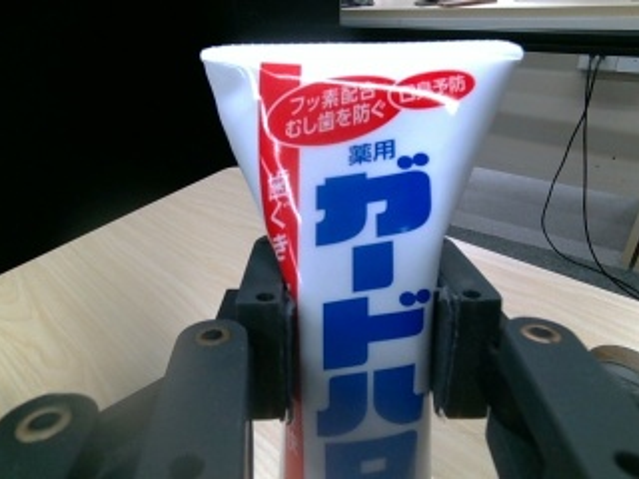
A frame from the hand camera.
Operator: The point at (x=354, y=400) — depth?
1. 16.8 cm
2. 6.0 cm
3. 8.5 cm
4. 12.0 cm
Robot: 3
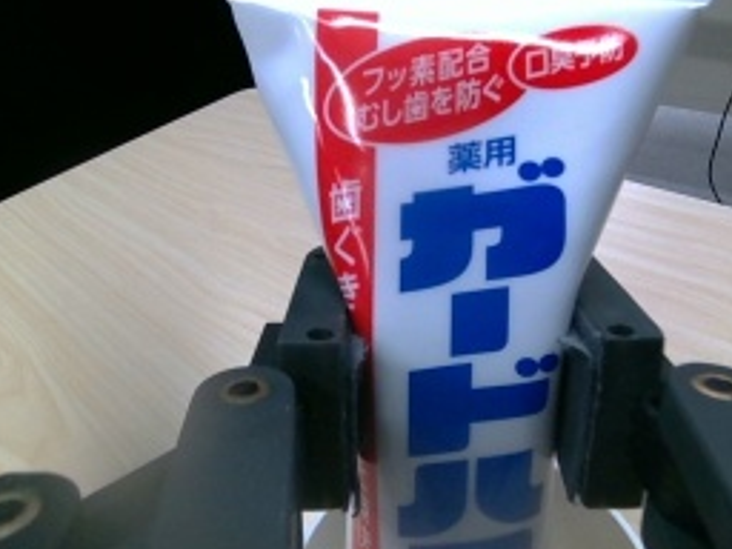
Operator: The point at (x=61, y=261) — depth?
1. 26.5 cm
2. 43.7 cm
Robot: 2
